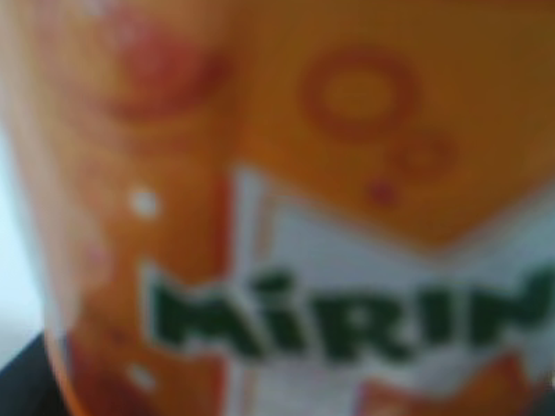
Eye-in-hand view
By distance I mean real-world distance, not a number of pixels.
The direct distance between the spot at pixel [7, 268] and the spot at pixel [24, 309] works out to 1.5 cm.
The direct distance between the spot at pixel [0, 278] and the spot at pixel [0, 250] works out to 0.9 cm.
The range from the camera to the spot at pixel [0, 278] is 18.8 cm.
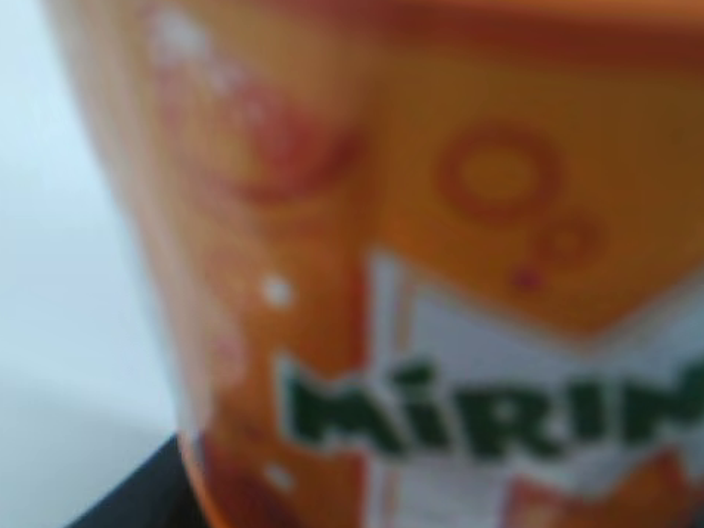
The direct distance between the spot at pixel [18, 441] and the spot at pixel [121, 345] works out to 3.3 cm.
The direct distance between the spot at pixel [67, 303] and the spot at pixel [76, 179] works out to 5.2 cm.
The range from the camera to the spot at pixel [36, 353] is 19.8 cm.
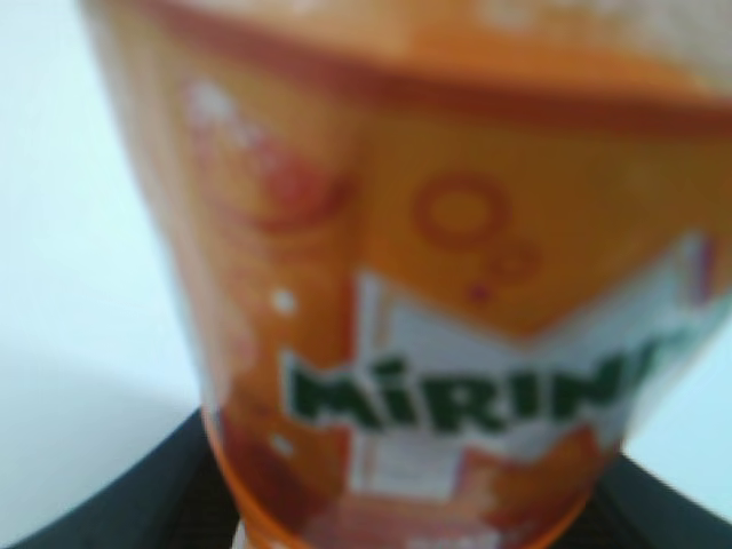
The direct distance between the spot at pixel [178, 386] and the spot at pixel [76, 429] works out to 3.1 cm.
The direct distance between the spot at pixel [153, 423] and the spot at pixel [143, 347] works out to 2.9 cm.
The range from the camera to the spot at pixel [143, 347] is 19.3 cm.
